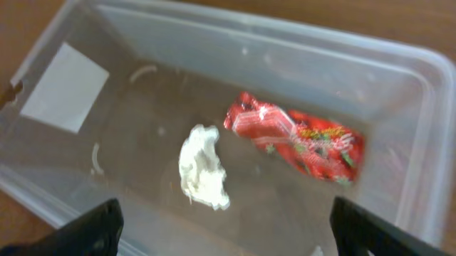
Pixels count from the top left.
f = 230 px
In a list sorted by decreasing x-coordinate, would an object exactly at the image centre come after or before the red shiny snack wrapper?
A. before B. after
B
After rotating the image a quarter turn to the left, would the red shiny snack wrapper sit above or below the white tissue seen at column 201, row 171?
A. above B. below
A
